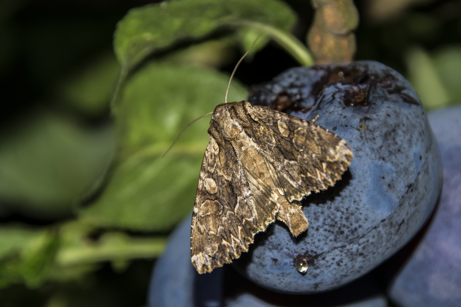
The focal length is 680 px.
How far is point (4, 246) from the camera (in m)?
0.144
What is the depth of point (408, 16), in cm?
15.9
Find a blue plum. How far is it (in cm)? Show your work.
Position in the image: (362, 190)
Edge pixels: (316, 291), (384, 66)
Size in the image = √((384 - 316)² + (291 - 66)²) = 235 px
Actual size ≈ 3.1 cm
Depth = focal length · actual size / size in the image = 680 · 3.1 / 235 = 9.0 cm
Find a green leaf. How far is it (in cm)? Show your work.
Position in the image: (148, 141)
Edge pixels: (125, 226), (194, 67)
Size in the image = √((194 - 125)² + (226 - 67)²) = 173 px
Actual size ≈ 3.3 cm
Depth = focal length · actual size / size in the image = 680 · 3.3 / 173 = 13.0 cm
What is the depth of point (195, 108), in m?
0.130
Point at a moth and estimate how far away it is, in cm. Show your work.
Position in the image: (257, 176)
Edge pixels: (191, 259), (305, 121)
Size in the image = √((305 - 191)² + (259 - 121)²) = 179 px
Actual size ≈ 2.6 cm
Depth = focal length · actual size / size in the image = 680 · 2.6 / 179 = 9.9 cm
